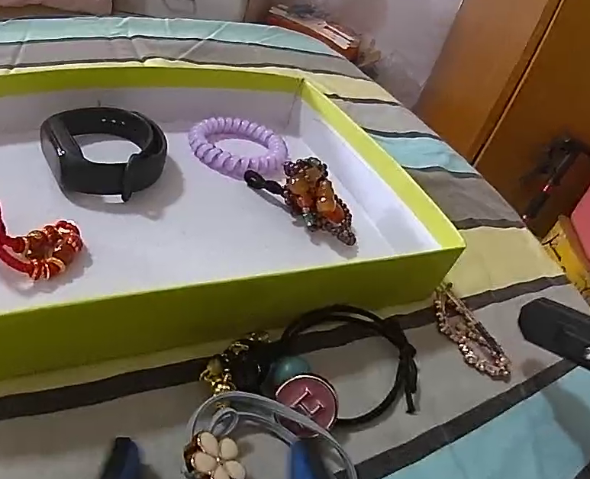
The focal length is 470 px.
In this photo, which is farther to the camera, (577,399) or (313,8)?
(313,8)

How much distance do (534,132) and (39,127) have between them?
961mm

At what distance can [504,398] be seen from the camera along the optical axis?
18.1 cm

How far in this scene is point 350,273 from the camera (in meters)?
0.158

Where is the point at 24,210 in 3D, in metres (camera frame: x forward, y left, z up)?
(0.165, 0.106, 0.016)

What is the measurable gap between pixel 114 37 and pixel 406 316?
0.316 m

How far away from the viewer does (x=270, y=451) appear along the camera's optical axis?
12.9 cm

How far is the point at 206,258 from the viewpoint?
0.585ft

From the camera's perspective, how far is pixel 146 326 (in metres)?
0.126

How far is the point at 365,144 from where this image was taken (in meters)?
0.242

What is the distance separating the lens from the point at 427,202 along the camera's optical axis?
212mm

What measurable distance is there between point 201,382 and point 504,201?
11.18 inches

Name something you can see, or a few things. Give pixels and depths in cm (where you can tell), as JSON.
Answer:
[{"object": "purple coil tie", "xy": [239, 146]}, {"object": "round pink charm", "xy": [305, 398], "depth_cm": 13.6}, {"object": "beaded bracelet", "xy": [319, 200]}, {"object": "black wristband", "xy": [105, 154]}]

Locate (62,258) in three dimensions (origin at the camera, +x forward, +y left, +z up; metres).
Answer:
(0.149, 0.080, -0.004)

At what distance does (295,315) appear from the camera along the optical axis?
162 millimetres

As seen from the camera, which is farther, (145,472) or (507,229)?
(507,229)

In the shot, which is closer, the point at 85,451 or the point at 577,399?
the point at 85,451

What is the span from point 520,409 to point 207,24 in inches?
16.07
